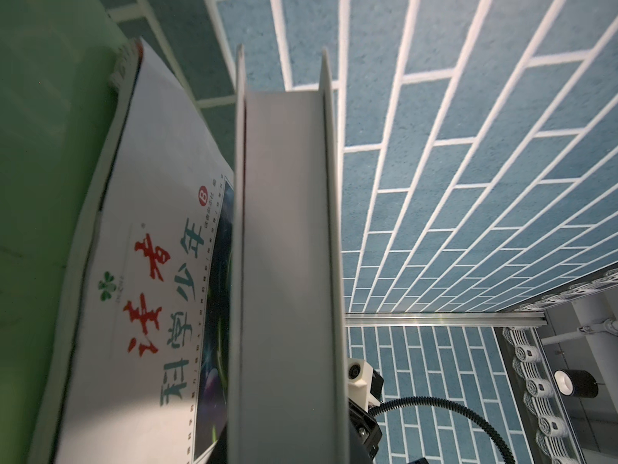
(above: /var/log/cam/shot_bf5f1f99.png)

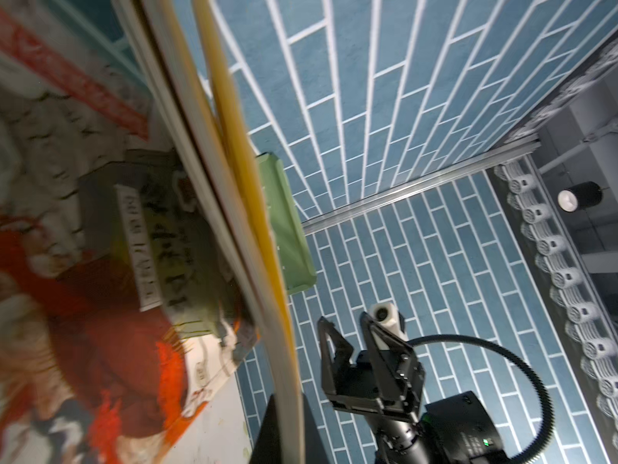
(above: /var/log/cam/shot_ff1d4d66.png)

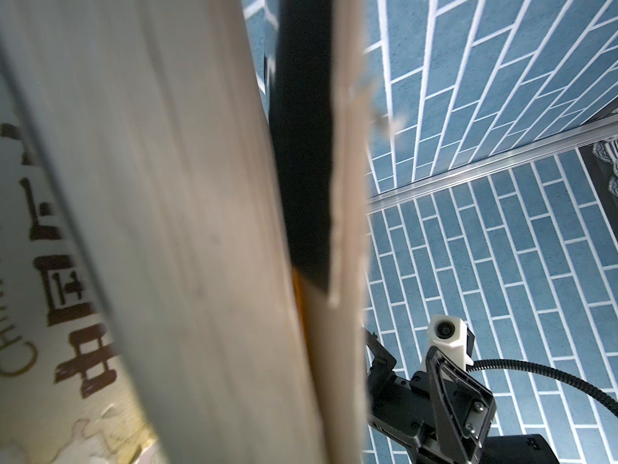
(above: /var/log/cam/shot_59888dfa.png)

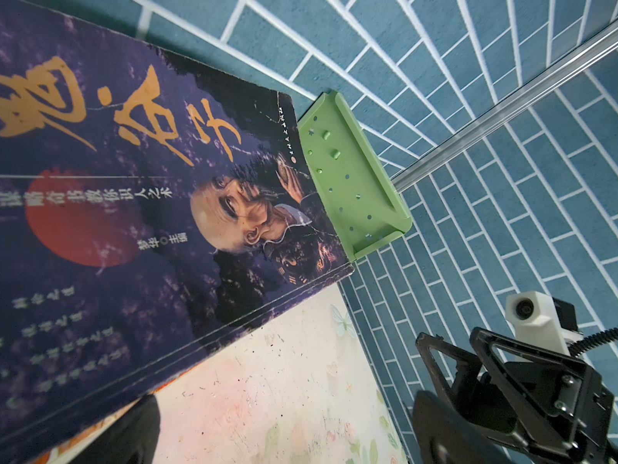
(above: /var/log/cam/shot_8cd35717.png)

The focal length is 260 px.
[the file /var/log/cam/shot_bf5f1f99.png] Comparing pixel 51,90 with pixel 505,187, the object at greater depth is pixel 505,187.
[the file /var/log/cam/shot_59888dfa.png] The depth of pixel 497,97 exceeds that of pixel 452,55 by 0.103 metres.
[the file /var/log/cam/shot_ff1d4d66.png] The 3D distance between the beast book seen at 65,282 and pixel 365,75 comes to 0.334 metres.
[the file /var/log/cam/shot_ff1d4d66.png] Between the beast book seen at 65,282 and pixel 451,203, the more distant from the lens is pixel 451,203.
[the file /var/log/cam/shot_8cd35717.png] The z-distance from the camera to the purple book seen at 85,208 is 0.093 metres.
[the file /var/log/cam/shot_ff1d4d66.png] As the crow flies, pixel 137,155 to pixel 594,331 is 0.962 metres.
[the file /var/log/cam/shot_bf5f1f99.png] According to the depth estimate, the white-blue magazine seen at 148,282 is 0.101 metres from the camera.
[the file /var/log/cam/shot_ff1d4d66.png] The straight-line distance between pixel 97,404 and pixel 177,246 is 0.083 metres.
